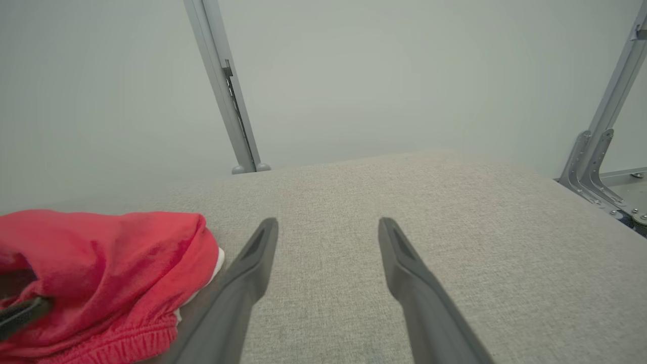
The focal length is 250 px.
I want to know how far pixel 328,76 is from the camera.
60.1 cm
What is the distance between the camera and the garment @ 100,263?
14.7 cm
I'd like to know the distance between pixel 369,92 and the garment @ 100,263.
62.5 cm
Pixel 90,173: less than 120 cm from camera?
yep
Would you say pixel 582,171 lies more than 40 cm from where the camera is?
yep
What's the depth to pixel 369,92?
62.6 cm
Pixel 488,51 or pixel 215,313, farther from camera?
pixel 488,51
